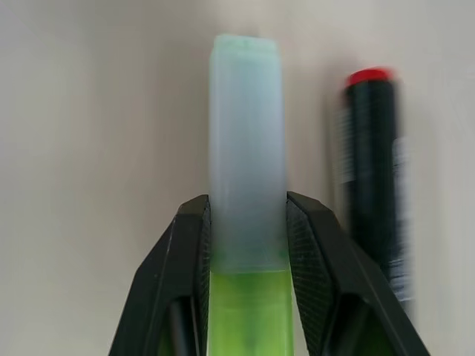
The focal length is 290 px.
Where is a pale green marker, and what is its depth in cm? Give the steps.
Location: (249, 283)
Edges: (209, 195), (286, 195)
Apparent size = 286 - 209 = 77 px
True size ≈ 2.3 cm
Distance from the camera = focal length · true size / apparent size = 290 · 2.3 / 77 = 8.7 cm
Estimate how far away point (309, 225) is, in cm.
7.0
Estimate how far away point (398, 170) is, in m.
0.103
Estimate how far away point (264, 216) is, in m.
0.088
